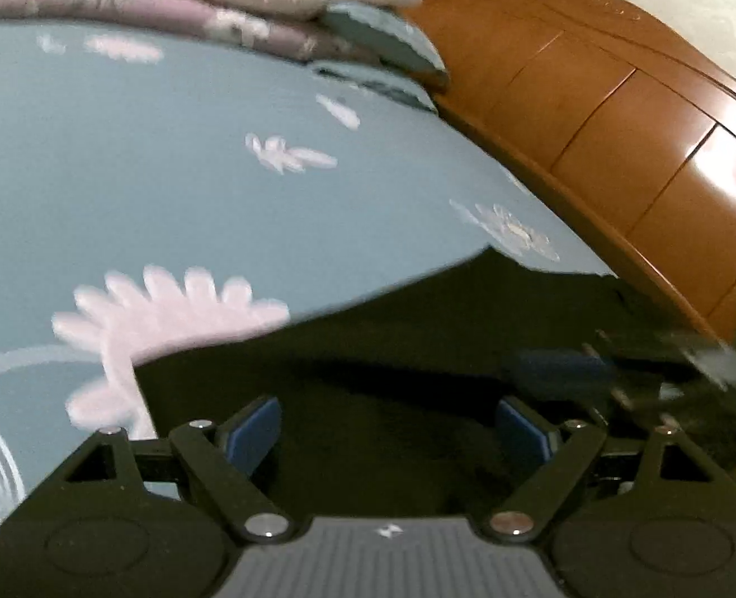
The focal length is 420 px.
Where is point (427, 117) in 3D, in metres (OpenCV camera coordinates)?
(0.162, -0.508, 1.079)

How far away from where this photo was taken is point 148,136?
1.123ft

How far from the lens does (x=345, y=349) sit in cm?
22.3

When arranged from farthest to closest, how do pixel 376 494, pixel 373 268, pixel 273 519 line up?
pixel 373 268, pixel 376 494, pixel 273 519

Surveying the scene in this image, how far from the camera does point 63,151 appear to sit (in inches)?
10.44

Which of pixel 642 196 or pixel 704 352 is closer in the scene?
pixel 704 352

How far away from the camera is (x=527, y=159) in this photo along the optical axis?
0.970 m

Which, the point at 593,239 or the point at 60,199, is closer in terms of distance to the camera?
the point at 60,199

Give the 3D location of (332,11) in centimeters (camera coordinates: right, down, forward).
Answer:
(-9.6, -70.0, 83.9)

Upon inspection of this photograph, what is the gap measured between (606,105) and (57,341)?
43.49 inches

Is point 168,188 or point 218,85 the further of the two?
point 218,85

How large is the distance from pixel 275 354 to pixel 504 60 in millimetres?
1180

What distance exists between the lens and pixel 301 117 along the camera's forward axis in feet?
1.886

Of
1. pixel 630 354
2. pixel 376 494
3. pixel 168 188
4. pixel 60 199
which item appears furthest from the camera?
pixel 168 188

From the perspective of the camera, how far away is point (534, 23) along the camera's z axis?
97.4 cm

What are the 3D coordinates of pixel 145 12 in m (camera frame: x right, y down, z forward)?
(-0.477, -0.598, 0.625)

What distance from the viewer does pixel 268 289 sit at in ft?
0.894

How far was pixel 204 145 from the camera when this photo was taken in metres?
0.379

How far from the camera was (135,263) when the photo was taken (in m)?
0.229

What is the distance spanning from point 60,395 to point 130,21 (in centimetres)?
86.0

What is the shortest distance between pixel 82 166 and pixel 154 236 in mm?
108

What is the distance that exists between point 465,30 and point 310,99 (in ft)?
2.649

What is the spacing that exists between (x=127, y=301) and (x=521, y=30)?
1.275 meters
